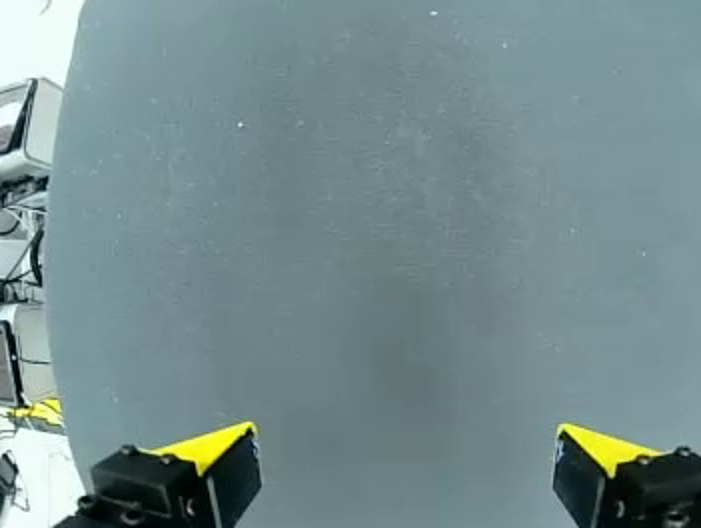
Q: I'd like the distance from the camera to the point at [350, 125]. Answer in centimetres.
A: 24.1 centimetres.
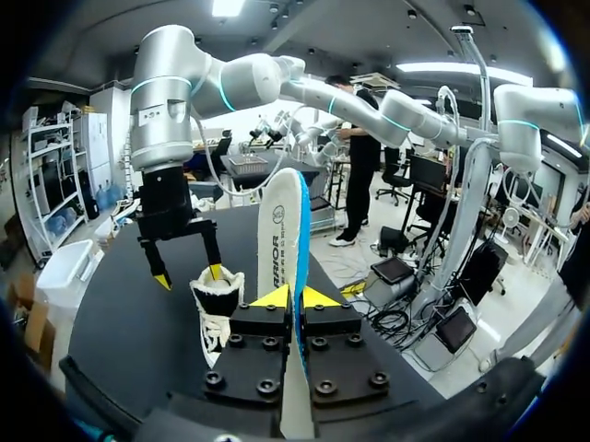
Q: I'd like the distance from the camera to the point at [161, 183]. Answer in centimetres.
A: 20.9 centimetres.
